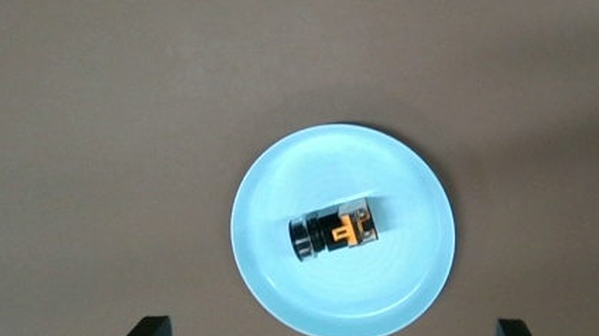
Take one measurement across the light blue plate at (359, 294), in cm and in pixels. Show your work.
True size ≈ 18.4 cm
Edge pixels: (232, 232), (454, 232)
Size in the image = 454 - 232 = 222 px
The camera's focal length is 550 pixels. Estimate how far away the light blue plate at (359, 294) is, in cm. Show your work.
Distance = focal length · true size / size in the image = 550 · 18.4 / 222 = 45.6 cm
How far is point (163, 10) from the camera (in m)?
0.453
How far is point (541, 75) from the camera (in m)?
0.426
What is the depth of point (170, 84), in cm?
46.3
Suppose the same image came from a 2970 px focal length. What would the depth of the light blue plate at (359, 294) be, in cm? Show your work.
Distance = focal length · true size / size in the image = 2970 · 18.4 / 222 = 246.2 cm
